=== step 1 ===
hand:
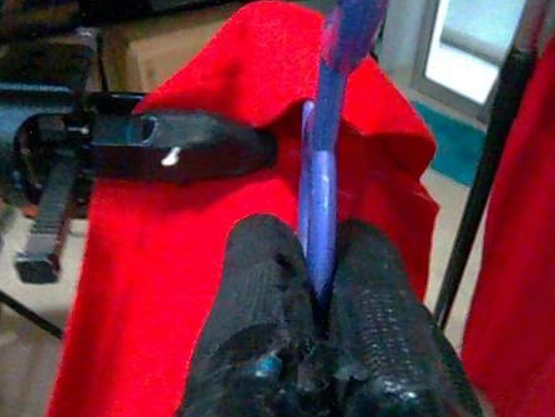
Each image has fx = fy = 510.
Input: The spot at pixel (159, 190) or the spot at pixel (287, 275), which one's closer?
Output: The spot at pixel (287, 275).
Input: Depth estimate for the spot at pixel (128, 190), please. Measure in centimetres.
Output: Roughly 19 cm.
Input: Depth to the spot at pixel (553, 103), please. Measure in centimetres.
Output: Roughly 51 cm.
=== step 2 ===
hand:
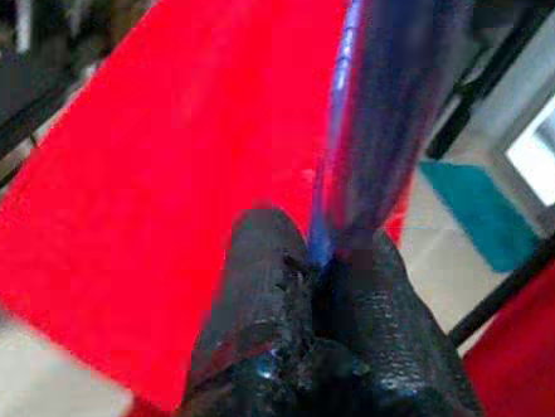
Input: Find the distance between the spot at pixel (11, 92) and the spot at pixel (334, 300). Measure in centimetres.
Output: Roughly 90 cm.
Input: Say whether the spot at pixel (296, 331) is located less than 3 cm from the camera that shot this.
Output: No.
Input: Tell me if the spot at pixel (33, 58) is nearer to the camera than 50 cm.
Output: No.
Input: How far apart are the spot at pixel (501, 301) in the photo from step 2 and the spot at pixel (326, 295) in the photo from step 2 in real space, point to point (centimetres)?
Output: Roughly 61 cm.
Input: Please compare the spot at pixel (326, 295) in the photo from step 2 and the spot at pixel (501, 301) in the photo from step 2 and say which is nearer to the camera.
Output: The spot at pixel (326, 295) in the photo from step 2.
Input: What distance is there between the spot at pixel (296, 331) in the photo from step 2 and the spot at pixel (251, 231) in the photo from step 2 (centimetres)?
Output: Roughly 2 cm.
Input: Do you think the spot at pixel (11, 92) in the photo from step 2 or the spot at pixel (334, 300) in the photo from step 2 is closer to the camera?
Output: The spot at pixel (334, 300) in the photo from step 2.
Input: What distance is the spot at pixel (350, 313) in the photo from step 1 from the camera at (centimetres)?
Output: Roughly 7 cm.
